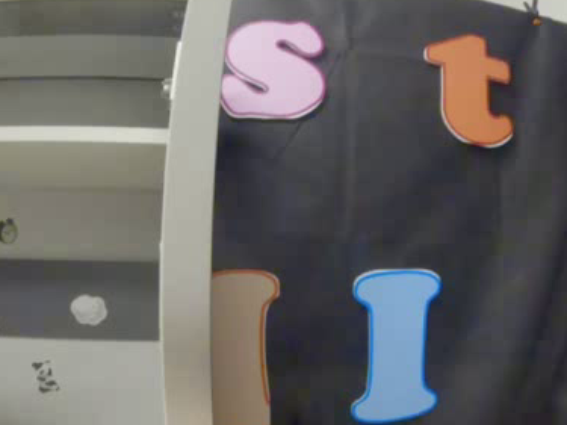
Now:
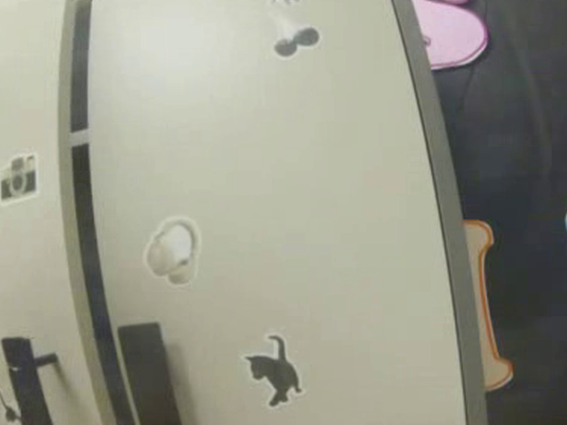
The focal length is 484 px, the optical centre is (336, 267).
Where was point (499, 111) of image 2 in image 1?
[313, 168]
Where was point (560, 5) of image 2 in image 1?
[408, 74]
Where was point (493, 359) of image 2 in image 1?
[263, 403]
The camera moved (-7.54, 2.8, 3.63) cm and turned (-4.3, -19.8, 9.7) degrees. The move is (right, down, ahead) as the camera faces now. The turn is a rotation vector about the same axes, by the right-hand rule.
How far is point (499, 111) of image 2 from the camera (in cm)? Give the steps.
Same point in image 1: (313, 168)
Lens distortion: too large to triangulate
Depth ≈ 73.9 cm
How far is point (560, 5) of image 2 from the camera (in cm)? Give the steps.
Same point in image 1: (408, 74)
Lens distortion: too large to triangulate
Depth ≈ 70.0 cm
